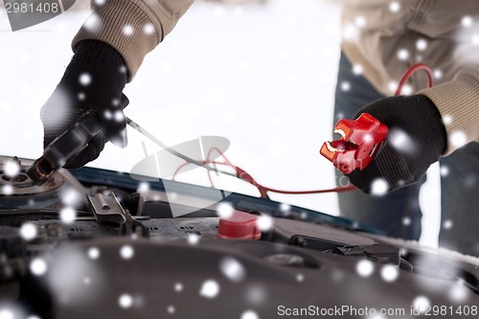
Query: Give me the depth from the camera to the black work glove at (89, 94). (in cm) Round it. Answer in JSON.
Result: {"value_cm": 150}
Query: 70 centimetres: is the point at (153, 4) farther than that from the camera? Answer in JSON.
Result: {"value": true}
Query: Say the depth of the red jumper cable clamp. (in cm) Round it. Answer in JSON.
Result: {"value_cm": 135}
